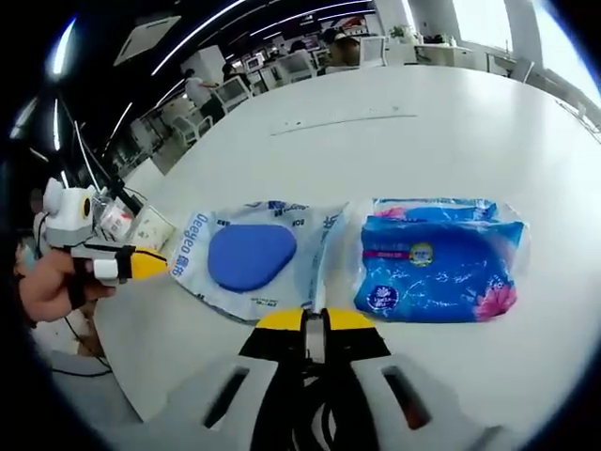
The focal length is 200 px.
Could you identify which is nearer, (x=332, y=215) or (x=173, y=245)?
(x=332, y=215)

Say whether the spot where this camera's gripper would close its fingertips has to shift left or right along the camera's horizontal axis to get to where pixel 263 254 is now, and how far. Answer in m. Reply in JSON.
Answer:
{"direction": "left", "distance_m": 0.053}

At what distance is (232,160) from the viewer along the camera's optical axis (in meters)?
0.37

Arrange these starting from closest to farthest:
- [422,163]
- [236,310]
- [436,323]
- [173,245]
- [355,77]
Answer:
[436,323], [236,310], [422,163], [173,245], [355,77]

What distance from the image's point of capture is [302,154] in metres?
0.29

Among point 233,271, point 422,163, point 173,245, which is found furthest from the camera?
point 173,245

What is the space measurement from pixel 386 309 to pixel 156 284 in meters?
0.30

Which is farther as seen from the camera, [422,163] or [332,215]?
[422,163]

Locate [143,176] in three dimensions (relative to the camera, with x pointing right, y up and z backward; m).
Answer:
(-1.589, 0.419, -1.372)

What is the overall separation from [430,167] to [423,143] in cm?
5.5

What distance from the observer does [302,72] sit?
6.752 feet

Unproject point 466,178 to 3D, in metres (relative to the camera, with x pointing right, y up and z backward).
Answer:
(0.170, 0.046, -0.162)

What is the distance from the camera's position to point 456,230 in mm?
109

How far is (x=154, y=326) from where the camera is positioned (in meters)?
0.17

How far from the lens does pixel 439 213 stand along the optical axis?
0.455ft

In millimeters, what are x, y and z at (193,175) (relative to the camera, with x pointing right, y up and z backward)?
(-277, 107, -411)

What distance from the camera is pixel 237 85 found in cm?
212.0

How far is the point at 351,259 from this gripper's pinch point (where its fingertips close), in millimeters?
34

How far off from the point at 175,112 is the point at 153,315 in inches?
218.66

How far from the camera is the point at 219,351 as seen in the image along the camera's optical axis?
0.13 metres

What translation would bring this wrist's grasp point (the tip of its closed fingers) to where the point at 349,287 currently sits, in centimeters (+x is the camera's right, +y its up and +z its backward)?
(1.6, 0.9, -0.1)

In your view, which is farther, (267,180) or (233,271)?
(267,180)

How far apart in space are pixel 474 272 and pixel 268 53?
13.842 ft

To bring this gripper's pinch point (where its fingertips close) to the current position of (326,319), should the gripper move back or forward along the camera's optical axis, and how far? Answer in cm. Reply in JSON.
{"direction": "back", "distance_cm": 3.7}

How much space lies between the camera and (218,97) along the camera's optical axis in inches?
88.76

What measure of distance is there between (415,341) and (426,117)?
0.32m

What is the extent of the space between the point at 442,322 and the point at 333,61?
2560 millimetres
